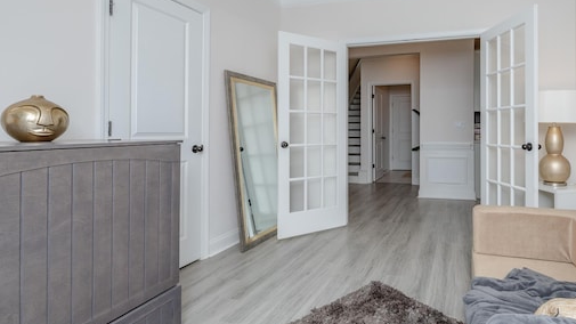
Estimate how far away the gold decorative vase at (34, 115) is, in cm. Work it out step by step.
Edges: (0, 119), (69, 119)
Actual size ≈ 25.4 cm
Apparent size = 69 - 0 = 69 px
Focal length ≈ 350 px
Distance from the camera = focal length * actual size / apparent size = 350 * 25.4 / 69 = 128.8 cm
